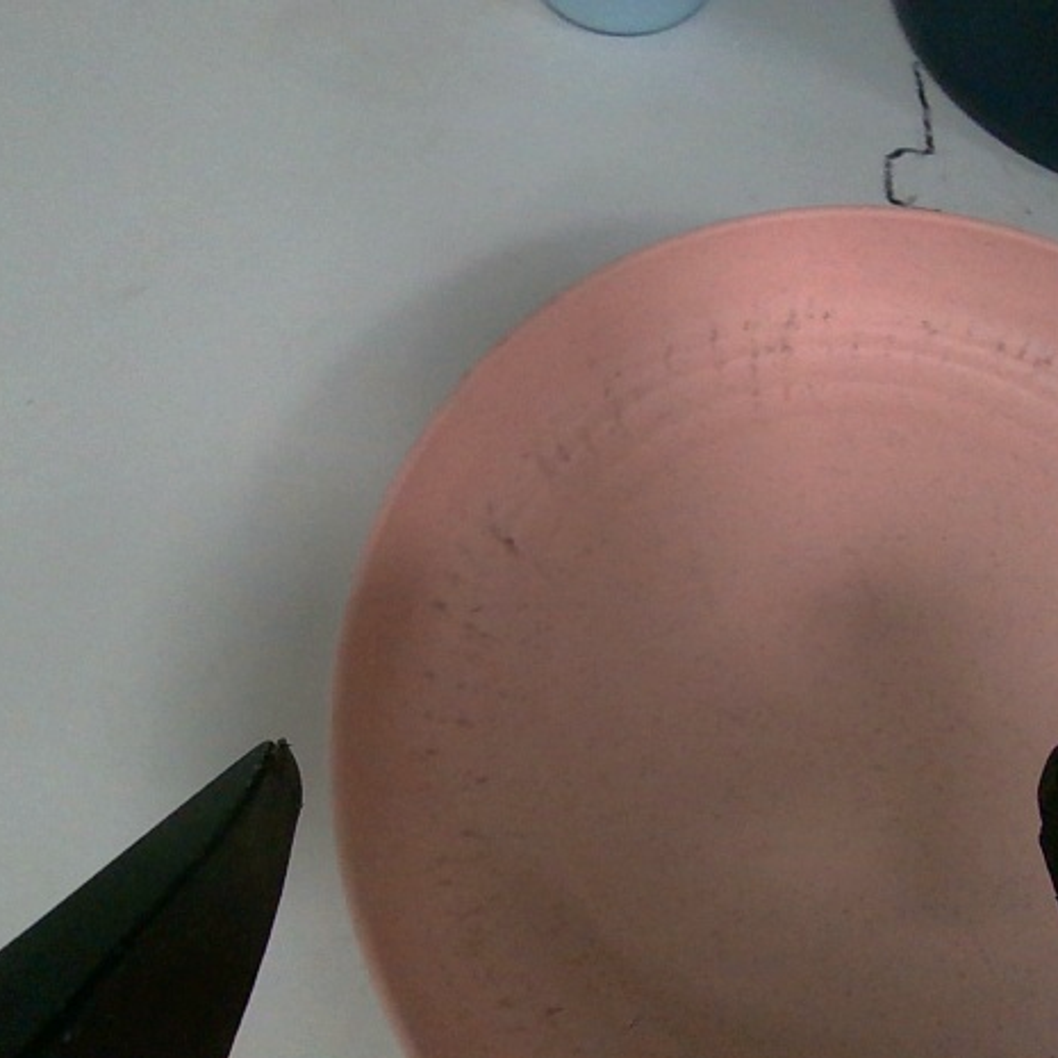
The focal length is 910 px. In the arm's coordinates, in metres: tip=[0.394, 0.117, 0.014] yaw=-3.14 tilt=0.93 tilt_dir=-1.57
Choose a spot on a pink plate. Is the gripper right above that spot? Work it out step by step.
Pink plate: pixel (820, 660)
Going straight down, the gripper lands at: (600, 839)
Offset right in the picture ~ 0.048 m
Offset up in the picture ~ 0.038 m
Picture right, in the arm's axes = (cos(yaw), sin(yaw)) = (cos(-3.14), sin(-3.14)) = (-1.000, -0.002)
Picture up, in the arm's axes = (-sin(yaw), cos(yaw)) = (0.002, -1.000)
Move = offset right * picture right + offset up * picture up = 0.048 * (-1.000, -0.002) + 0.038 * (0.002, -1.000) = (-0.048, -0.038) m
Target = tip + move = (0.394, 0.117) + (-0.048, -0.038) = (0.346, 0.079) m
Distance to move = sqrt((-0.048)**2 + (-0.038)**2) = 0.061 m
Lined up (within 0.02 m)? 0.061 >= 0.02, so no
